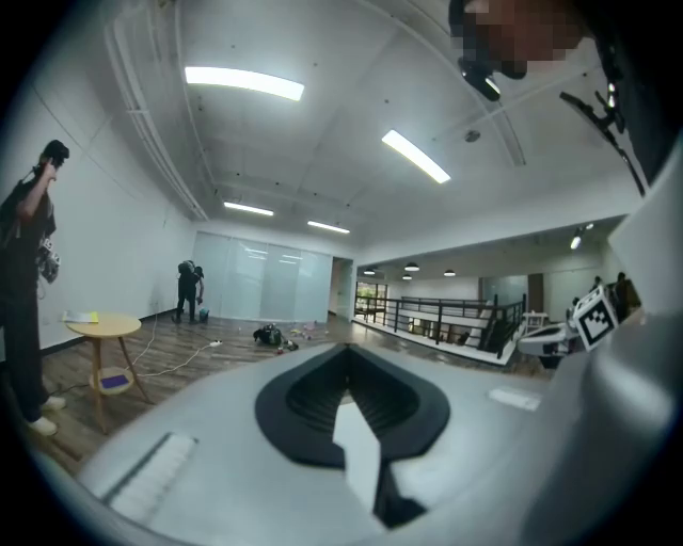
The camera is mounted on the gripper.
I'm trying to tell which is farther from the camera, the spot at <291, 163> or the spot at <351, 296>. The spot at <351, 296>, I'd say.
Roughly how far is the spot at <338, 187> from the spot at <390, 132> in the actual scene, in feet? They're about 7.9 feet apart.
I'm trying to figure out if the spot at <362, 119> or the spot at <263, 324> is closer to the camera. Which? The closer one is the spot at <362, 119>.
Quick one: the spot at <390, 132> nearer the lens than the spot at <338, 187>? Yep.
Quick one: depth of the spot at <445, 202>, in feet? Its depth is about 9.2 feet.
